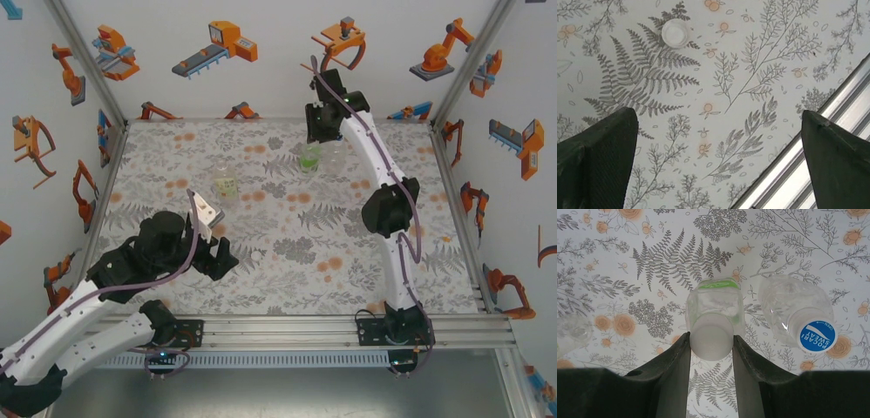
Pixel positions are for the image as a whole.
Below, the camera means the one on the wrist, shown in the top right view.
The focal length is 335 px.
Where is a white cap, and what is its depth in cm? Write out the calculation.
Position in the image: (674, 32)
Edges: (674, 19), (674, 48)
Size in the image = 48 - 19 = 29 px
Actual size ≈ 3.0 cm
Distance = focal length × actual size / size in the image = 335 × 3.0 / 29 = 34.7 cm
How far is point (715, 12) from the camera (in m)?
0.363
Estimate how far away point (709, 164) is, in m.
0.341
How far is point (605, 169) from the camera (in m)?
0.115
